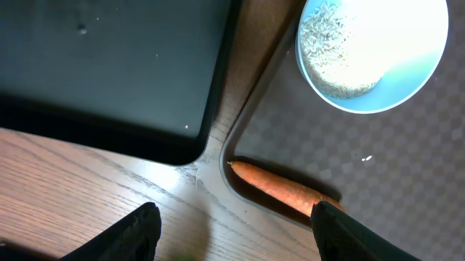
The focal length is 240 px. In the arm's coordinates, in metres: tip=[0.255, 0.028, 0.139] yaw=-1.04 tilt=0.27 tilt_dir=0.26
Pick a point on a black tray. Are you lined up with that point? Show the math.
Black tray: pixel (112, 88)
Spot straight below the gripper: (222, 134)
Gap right in the image ≈ -0.105 m
Gap up in the image ≈ 0.045 m
Image right, in the arm's axes = (cos(yaw), sin(yaw)) = (cos(-1.04), sin(-1.04)) = (0.506, -0.862)
Image up, in the arm's axes = (-sin(yaw), cos(yaw)) = (0.862, 0.506)
Move = gap right × image right + gap up × image up = -0.105 × (0.506, -0.862) + 0.045 × (0.862, 0.506) = (-0.014, 0.113) m
Goal = tip + move = (0.255, 0.028) + (-0.014, 0.113) = (0.241, 0.141) m
Length of the move = √((-0.014)² + 0.113²) = 0.114 m
Lined up (within 0.02 m)? 0.114 ≥ 0.02, so no
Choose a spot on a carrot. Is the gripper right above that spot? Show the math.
Carrot: pixel (286, 191)
Spot straight below the gripper: (222, 134)
Gap right in the image ≈ 0.064 m
Gap up in the image ≈ -0.054 m
Image right, in the arm's axes = (cos(yaw), sin(yaw)) = (cos(-1.04), sin(-1.04)) = (0.506, -0.862)
Image up, in the arm's axes = (-sin(yaw), cos(yaw)) = (0.862, 0.506)
Move = gap right × image right + gap up × image up = 0.064 × (0.506, -0.862) + (-0.054) × (0.862, 0.506) = (-0.014, -0.082) m
Goal = tip + move = (0.255, 0.028) + (-0.014, -0.082) = (0.241, -0.054) m
Length of the move = √((-0.014)² + (-0.082)²) = 0.083 m
Lined up (within 0.02 m)? 0.083 ≥ 0.02, so no
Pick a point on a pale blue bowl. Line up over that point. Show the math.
Pale blue bowl: pixel (412, 20)
Spot straight below the gripper: (222, 134)
Gap right in the image ≈ 0.161 m
Gap up in the image ≈ 0.106 m
Image right, in the arm's axes = (cos(yaw), sin(yaw)) = (cos(-1.04), sin(-1.04)) = (0.506, -0.862)
Image up, in the arm's axes = (-sin(yaw), cos(yaw)) = (0.862, 0.506)
Move = gap right × image right + gap up × image up = 0.161 × (0.506, -0.862) + 0.106 × (0.862, 0.506) = (0.173, -0.085) m
Goal = tip + move = (0.255, 0.028) + (0.173, -0.085) = (0.428, -0.057) m
Length of the move = √(0.173² + (-0.085)²) = 0.193 m
Lined up before the move (within 0.02 m)? 0.193 ≥ 0.02, so no
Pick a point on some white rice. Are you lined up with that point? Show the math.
White rice: pixel (344, 72)
Spot straight below the gripper: (222, 134)
Gap right in the image ≈ 0.111 m
Gap up in the image ≈ 0.062 m
Image right, in the arm's axes = (cos(yaw), sin(yaw)) = (cos(-1.04), sin(-1.04)) = (0.506, -0.862)
Image up, in the arm's axes = (-sin(yaw), cos(yaw)) = (0.862, 0.506)
Move = gap right × image right + gap up × image up = 0.111 × (0.506, -0.862) + 0.062 × (0.862, 0.506) = (0.110, -0.064) m
Goal = tip + move = (0.255, 0.028) + (0.110, -0.064) = (0.365, -0.036) m
Length of the move = √(0.110² + (-0.064)²) = 0.127 m
Lined up (within 0.02 m)? 0.127 ≥ 0.02, so no
